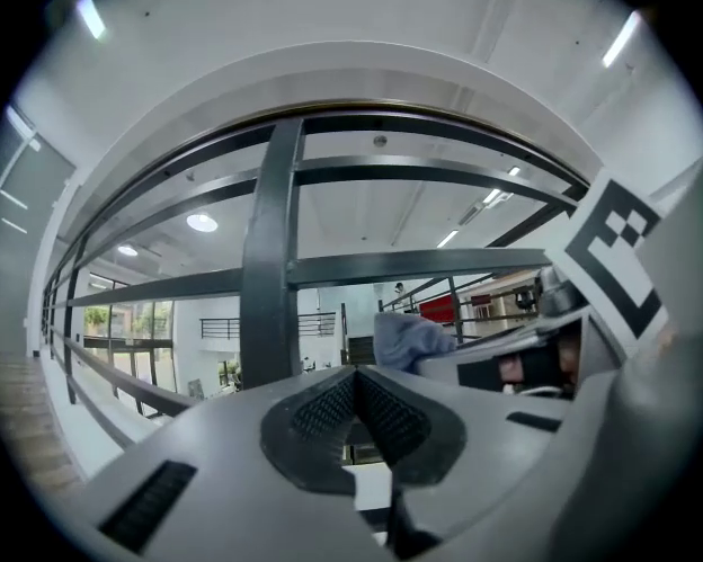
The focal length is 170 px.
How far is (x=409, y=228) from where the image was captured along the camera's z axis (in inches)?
218.88

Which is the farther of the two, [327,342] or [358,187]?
[327,342]

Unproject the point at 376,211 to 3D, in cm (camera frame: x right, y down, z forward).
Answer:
(74.7, -207.8, 480.4)

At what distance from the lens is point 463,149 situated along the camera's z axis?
2493 mm

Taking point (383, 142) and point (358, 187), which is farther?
point (358, 187)

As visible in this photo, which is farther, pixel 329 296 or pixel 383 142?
pixel 329 296

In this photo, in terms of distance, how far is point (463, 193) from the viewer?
12.250 ft

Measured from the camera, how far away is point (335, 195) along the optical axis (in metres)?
4.10

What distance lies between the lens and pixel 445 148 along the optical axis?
254.0cm

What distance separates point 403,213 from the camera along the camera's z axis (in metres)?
4.93

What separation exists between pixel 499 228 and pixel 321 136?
5.64 meters

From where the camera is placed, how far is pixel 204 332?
19.428ft

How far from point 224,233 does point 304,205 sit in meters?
2.78

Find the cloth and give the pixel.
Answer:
(407, 336)

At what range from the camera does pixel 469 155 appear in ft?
8.60

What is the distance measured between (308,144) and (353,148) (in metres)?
0.86

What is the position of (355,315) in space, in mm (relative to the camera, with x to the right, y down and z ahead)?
(183, 1635, 7826)

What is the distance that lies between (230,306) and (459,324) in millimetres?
7923
